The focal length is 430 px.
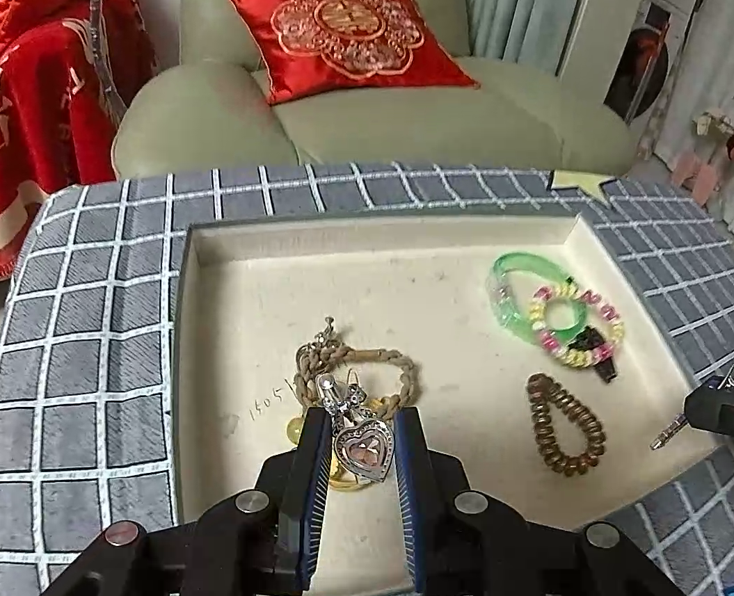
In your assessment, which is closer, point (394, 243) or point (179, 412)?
point (179, 412)

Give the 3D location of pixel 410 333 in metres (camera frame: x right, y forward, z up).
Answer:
(0.025, 0.250, -0.021)

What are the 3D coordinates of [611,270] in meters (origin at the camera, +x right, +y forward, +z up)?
(0.182, 0.284, 0.022)

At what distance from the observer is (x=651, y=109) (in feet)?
5.521

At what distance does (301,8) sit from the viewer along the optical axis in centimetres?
72.2

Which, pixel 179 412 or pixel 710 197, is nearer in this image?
pixel 179 412

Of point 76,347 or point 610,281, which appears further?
point 610,281

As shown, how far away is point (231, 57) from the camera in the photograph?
84.9cm

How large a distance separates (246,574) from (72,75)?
74.6 cm

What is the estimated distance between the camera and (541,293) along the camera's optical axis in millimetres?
258

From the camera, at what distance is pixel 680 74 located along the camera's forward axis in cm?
163.4

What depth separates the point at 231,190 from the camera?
12.85 inches

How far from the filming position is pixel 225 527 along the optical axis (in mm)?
67

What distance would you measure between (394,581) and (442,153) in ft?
1.901

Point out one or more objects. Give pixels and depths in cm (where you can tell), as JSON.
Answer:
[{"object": "silver heart pendant", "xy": [364, 454], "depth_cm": 13.1}, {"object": "braided cord bracelet", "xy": [360, 374]}, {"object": "tray", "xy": [220, 322], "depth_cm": 23.8}, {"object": "table", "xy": [81, 391], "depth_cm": 19.4}]

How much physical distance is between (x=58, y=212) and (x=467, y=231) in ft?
1.076

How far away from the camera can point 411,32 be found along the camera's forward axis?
0.775 metres

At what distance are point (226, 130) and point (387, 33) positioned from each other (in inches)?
17.38
